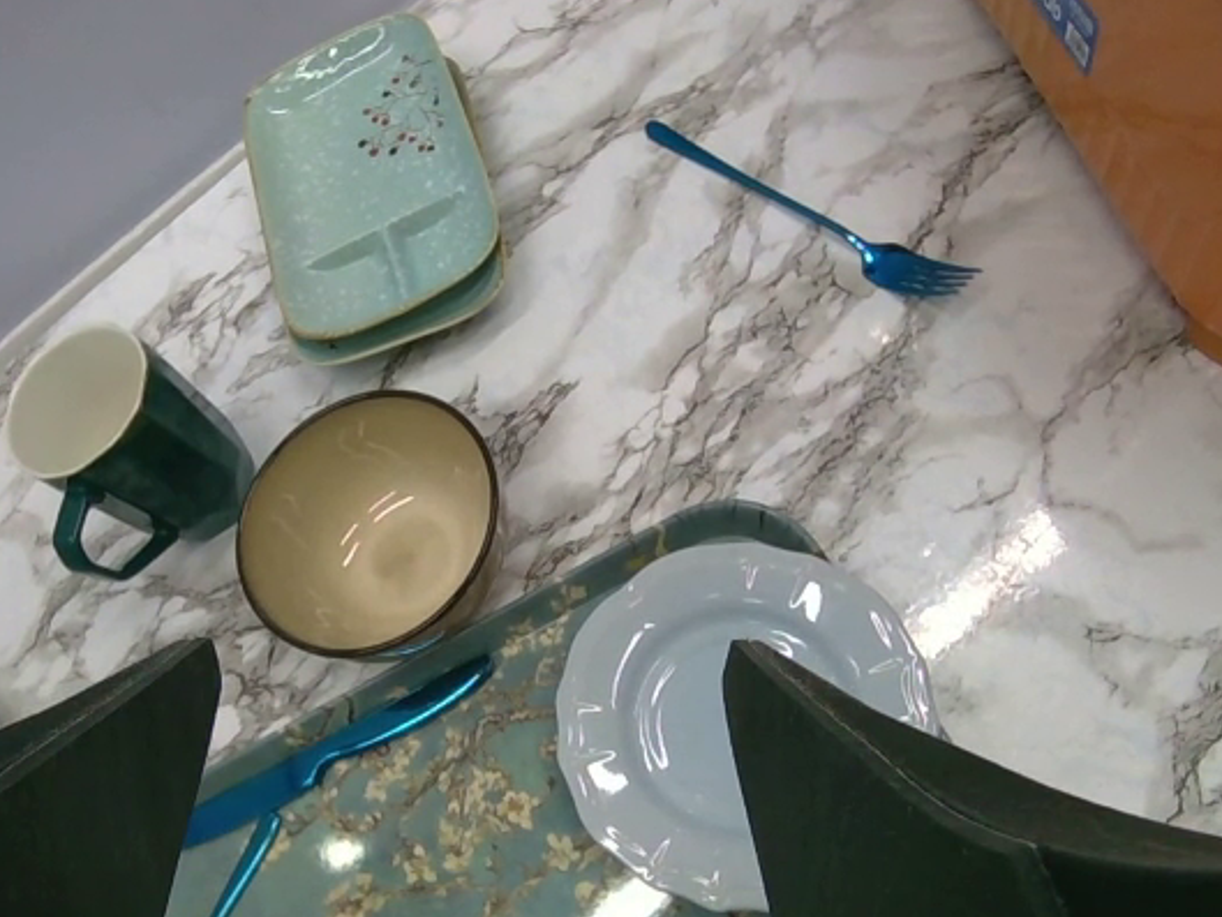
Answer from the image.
Any idea how wide the dark green mug is?
3.4 inches
Could you estimate how far the dark green mug is from the camera?
16.6 inches
Distance between the blue knife at [257, 798] and the dark green mug at [102, 423] please
7.6 inches
